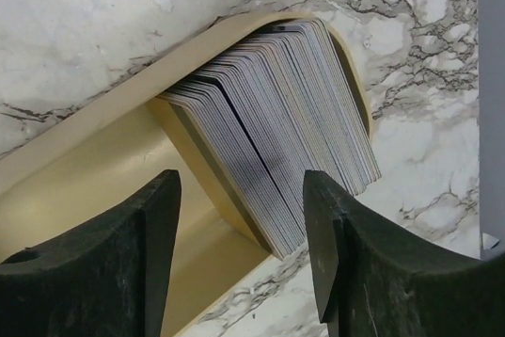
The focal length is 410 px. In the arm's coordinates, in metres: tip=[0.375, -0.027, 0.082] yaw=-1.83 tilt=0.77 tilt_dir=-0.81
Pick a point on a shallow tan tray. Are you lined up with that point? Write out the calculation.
Shallow tan tray: pixel (83, 167)
Going straight down, the gripper lands at: (232, 170)
Error right in the image ≈ -0.050 m
Error up in the image ≈ -0.007 m
Image right, in the arm's axes = (cos(yaw), sin(yaw)) = (cos(-1.83), sin(-1.83)) = (-0.256, -0.967)
Image up, in the arm's axes = (-sin(yaw), cos(yaw)) = (0.967, -0.256)
Move = error right · image right + error up · image up = -0.050 · (-0.256, -0.967) + (-0.007) · (0.967, -0.256) = (0.006, 0.050) m
Target = tip + move = (0.375, -0.027) + (0.006, 0.050) = (0.381, 0.023) m
Distance to move = √(0.006² + 0.050²) = 0.050 m
Lined up (within 0.02 m)? 0.050 ≥ 0.02, so no
